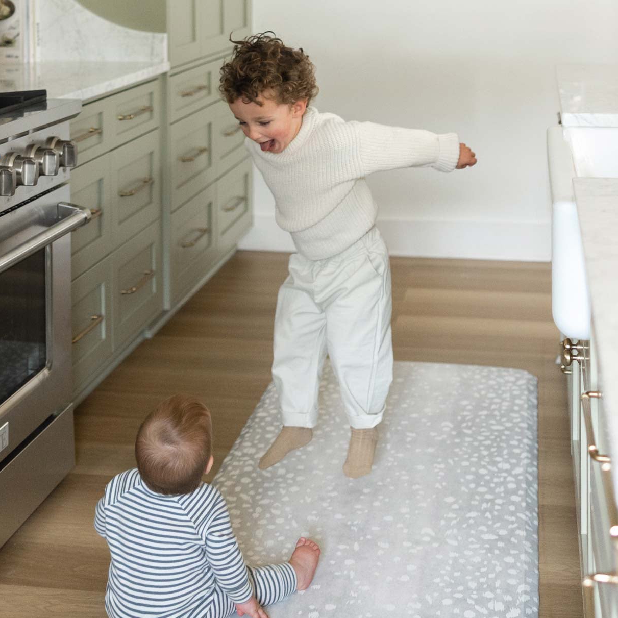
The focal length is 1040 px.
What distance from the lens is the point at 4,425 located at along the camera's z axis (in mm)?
2024

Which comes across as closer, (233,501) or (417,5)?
(233,501)

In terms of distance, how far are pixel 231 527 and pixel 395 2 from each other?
282 centimetres

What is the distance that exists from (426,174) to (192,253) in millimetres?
1279

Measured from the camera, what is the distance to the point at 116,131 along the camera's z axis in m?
2.87

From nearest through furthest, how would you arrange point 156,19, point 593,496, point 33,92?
point 593,496 < point 33,92 < point 156,19

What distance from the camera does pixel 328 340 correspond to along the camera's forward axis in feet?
7.95

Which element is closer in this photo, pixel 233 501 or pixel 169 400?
pixel 169 400

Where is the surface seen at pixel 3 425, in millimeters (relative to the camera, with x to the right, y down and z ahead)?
(-597, 228, 2020)

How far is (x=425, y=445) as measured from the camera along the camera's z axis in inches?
103

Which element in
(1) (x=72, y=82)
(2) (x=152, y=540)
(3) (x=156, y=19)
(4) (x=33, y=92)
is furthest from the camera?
(3) (x=156, y=19)

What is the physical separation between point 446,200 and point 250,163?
86 centimetres

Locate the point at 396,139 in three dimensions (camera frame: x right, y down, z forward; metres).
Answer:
(0.19, -0.37, 2.29)

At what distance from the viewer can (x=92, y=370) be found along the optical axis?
2.81m

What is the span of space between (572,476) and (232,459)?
0.81 metres

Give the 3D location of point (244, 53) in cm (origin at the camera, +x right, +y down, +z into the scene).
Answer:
(-14, -54, 221)

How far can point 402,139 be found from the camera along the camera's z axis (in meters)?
2.29

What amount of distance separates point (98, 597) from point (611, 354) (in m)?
1.41

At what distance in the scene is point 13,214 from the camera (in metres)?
2.02

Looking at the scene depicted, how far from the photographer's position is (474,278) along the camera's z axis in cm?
416

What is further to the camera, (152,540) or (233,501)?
(233,501)

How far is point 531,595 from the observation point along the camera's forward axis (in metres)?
1.95

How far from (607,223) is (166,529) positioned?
0.90 m
